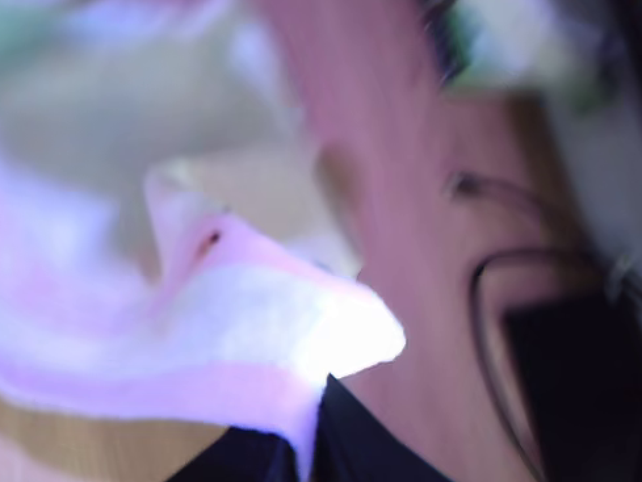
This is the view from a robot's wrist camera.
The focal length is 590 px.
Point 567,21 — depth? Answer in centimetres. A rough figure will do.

42 centimetres

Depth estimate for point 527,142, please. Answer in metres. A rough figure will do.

0.48 metres

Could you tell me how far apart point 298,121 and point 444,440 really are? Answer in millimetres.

192 millimetres

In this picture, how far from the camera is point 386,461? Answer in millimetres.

88 millimetres

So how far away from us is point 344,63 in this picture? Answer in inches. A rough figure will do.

14 inches

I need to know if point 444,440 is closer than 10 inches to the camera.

no

